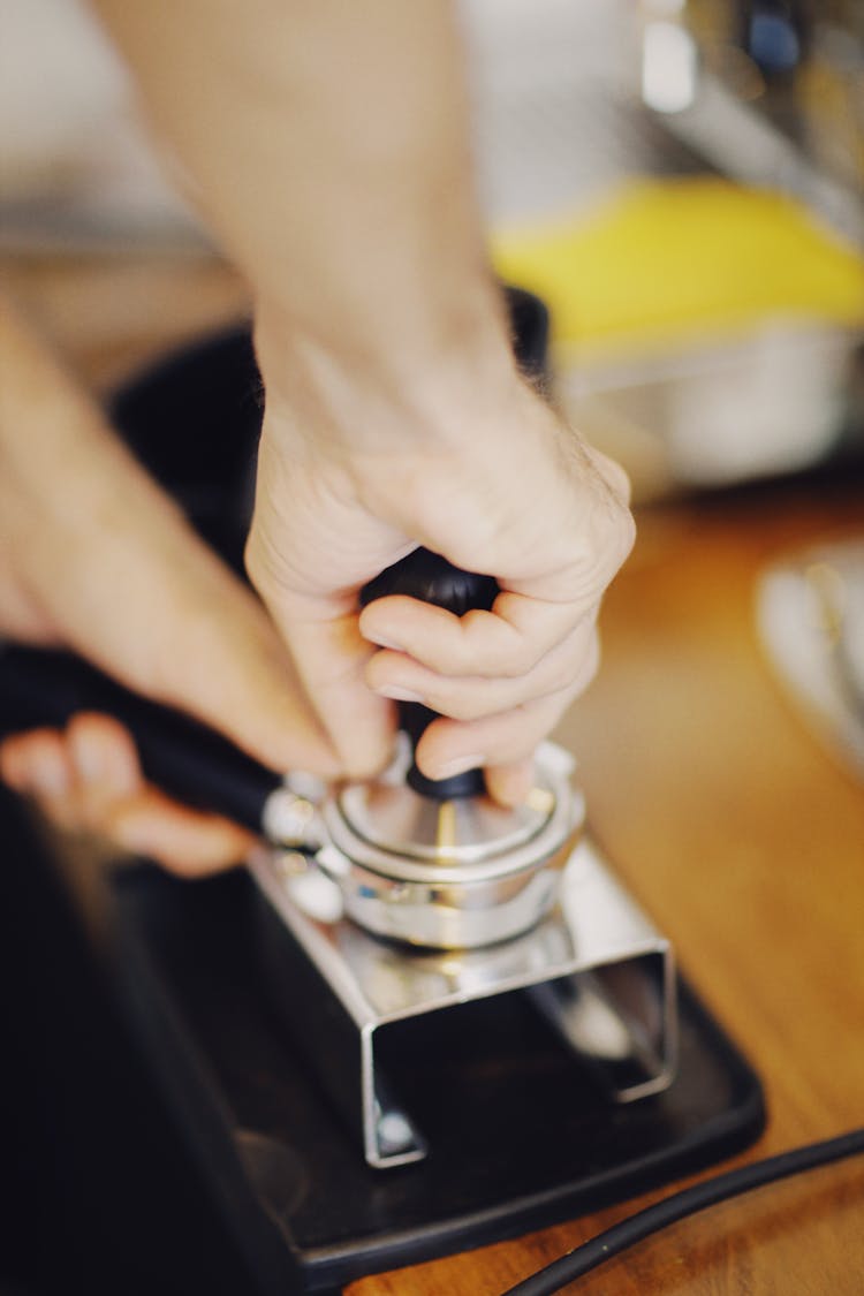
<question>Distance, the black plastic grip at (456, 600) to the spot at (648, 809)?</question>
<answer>about 26.9 cm</answer>
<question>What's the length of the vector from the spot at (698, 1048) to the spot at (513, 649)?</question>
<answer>about 18.3 cm</answer>
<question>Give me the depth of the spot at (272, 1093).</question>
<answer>about 64.2 cm</answer>
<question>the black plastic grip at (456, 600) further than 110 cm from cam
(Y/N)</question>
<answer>N</answer>
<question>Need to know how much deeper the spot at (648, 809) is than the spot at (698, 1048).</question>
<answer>about 13.1 cm</answer>
